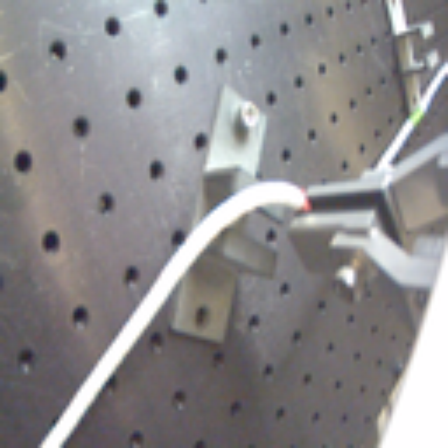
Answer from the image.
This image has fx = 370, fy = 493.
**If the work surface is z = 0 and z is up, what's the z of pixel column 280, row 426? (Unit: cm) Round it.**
0 centimetres.

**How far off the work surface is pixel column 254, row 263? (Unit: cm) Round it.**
3 centimetres.

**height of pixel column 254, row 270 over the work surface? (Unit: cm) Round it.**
3 centimetres.

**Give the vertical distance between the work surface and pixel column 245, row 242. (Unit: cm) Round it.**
3 centimetres.

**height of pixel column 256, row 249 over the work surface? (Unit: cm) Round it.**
3 centimetres.

